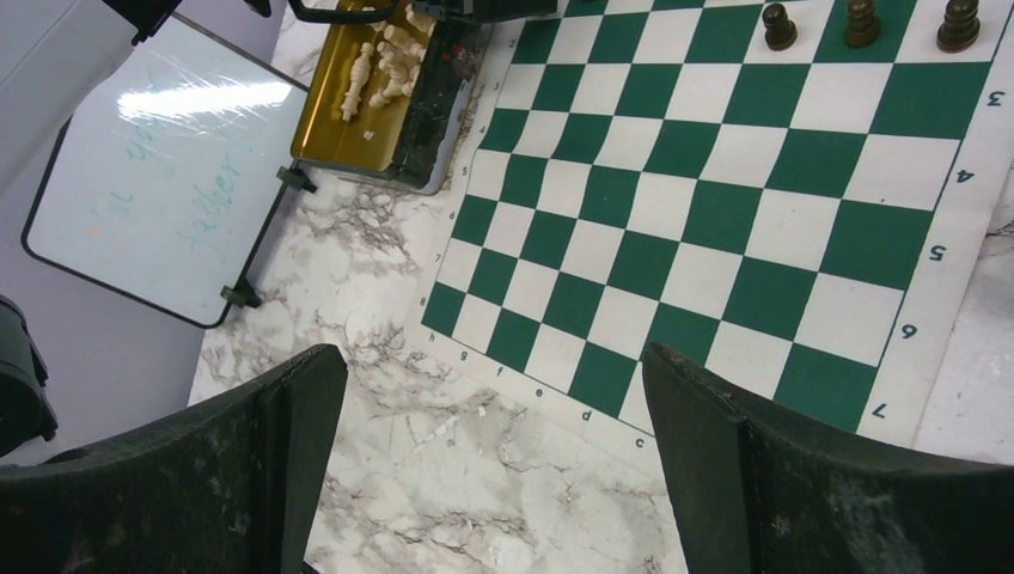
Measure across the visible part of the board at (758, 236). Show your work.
Physical span ≈ 33.3 cm
Endpoints: (439, 236), (983, 236)
Span in the image = 983 - 439 = 544 px
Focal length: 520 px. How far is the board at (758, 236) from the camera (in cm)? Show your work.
Depth = focal length * physical span / span in the image = 520 * 33.3 / 544 = 31.8 cm
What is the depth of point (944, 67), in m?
0.242
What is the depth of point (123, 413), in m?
0.658
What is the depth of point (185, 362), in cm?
70.4
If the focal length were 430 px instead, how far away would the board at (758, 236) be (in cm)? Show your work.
Depth = focal length * physical span / span in the image = 430 * 33.3 / 544 = 26.3 cm
